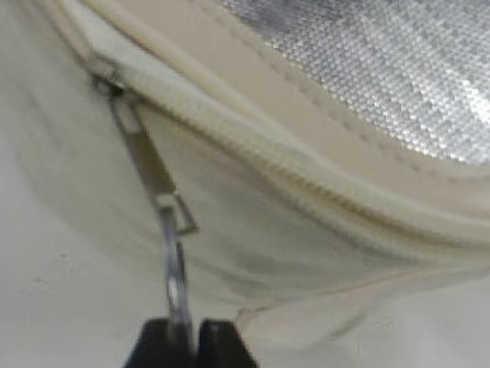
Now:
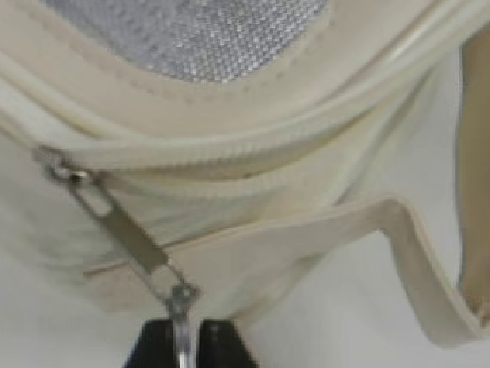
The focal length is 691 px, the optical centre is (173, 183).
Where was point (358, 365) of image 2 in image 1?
out of view
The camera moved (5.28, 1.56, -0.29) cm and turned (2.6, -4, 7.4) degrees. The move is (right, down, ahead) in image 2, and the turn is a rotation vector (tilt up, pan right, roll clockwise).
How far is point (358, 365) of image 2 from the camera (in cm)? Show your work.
Match in image 1: out of view, so can't triangulate
Estimated depth ≈ 19.6 cm
